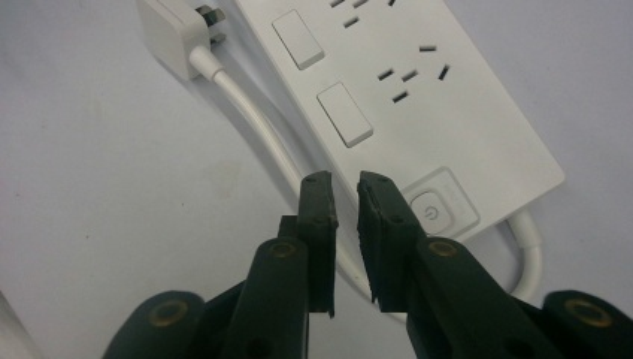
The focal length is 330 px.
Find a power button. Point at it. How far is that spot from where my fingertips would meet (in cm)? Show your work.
Where the fingertips would meet: pixel (341, 204), depth ~ 11.2 cm
Power button: pixel (429, 208), depth ~ 14.1 cm
Forward = object depth - fingertip depth = 14.1 - 11.2 = 2.9 cm
Right of the fingertips ~ 4.1 cm
Down from the fingertips ~ 0.4 cm
Distance = sqrt(forward**2 + right**2 + down**2) = sqrt(2.9**2 + 4.1**2 + 0.4**2) = 5.0 cm
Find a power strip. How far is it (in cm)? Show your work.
Pixel: (414, 115)
Edge pixels: (319, 144), (471, 43)
Apparent size = sqrt((471 - 319)**2 + (144 - 43)**2) = 182 px
Actual size ~ 8.5 cm
Depth = focal length * actual size / apparent size = 330 * 8.5 / 182 = 15.4 cm
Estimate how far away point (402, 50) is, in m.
0.152
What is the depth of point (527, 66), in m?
0.170
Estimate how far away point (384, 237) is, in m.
0.072
